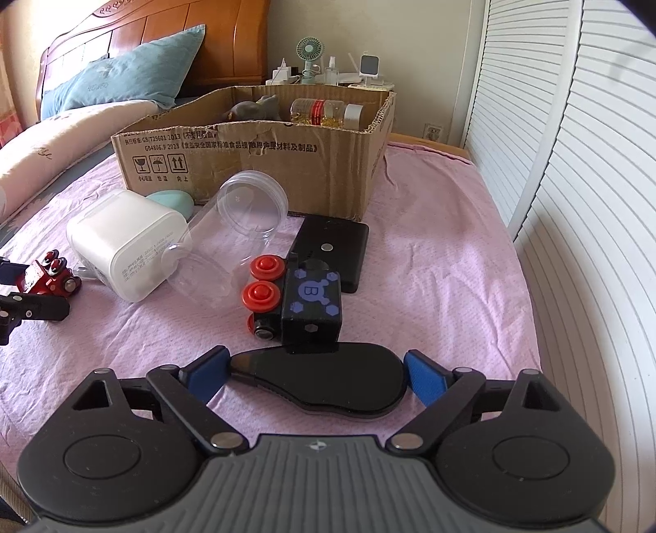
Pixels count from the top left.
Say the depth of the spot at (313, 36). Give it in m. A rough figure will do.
It's roughly 0.97 m from the lens.
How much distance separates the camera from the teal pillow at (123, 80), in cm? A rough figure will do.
Roughly 79 cm from the viewpoint.
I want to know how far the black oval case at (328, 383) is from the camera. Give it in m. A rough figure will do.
The depth is 0.13 m.
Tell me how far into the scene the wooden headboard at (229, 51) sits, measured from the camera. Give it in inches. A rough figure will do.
About 36 in from the camera.
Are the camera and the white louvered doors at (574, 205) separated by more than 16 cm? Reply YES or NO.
YES.
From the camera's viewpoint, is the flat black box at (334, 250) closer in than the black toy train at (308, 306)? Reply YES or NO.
NO.
